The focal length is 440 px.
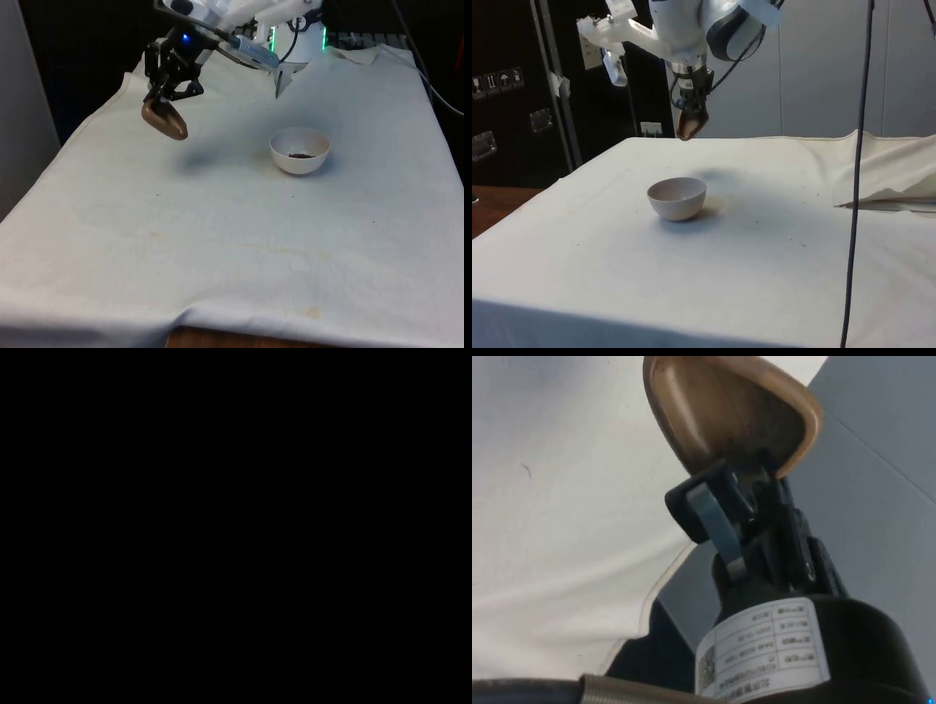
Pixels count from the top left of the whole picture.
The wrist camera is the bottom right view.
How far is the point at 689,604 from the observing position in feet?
4.866

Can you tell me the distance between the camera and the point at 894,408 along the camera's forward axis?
1.032 m

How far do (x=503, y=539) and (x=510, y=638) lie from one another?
0.169m

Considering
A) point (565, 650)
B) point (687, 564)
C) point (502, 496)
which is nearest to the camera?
point (502, 496)

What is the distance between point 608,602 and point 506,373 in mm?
348

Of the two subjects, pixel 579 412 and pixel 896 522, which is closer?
pixel 579 412

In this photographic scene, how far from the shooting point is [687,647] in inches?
59.43

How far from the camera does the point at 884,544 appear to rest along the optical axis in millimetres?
1073

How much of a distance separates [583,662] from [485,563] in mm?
315

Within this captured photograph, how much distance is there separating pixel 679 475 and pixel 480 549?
0.646ft

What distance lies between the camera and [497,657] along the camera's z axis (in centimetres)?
51.3

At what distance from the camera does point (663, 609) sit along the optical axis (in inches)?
61.95

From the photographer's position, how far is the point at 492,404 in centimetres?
28.8

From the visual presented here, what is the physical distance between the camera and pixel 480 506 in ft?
1.121

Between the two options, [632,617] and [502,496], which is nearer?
[502,496]

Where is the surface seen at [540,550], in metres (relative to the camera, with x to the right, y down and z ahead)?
(-0.156, 0.012, 0.420)

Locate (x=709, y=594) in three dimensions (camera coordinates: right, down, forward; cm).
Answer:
(1.3, 18.4, 141.5)
